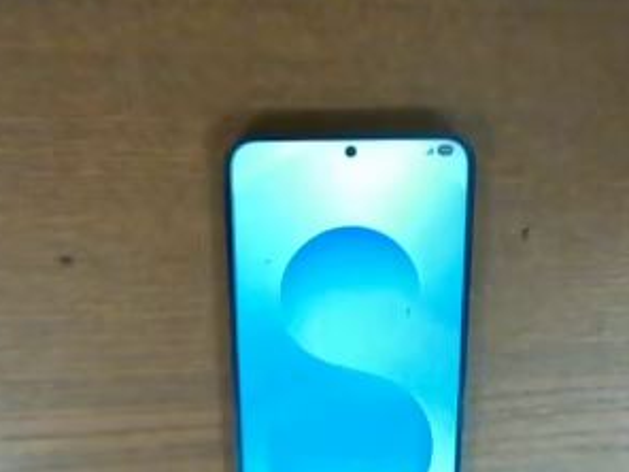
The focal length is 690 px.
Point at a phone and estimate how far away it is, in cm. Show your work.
Pixel: (351, 207)
Opposite edges: (234, 364), (464, 364)
Size in pixels = 464 - 234 = 230 px
Physical size ~ 7.4 cm
Depth = focal length * physical size / size in pixels = 690 * 7.4 / 230 = 22.2 cm
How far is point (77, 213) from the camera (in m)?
0.213
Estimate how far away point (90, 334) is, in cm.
22.3
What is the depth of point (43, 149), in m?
0.208
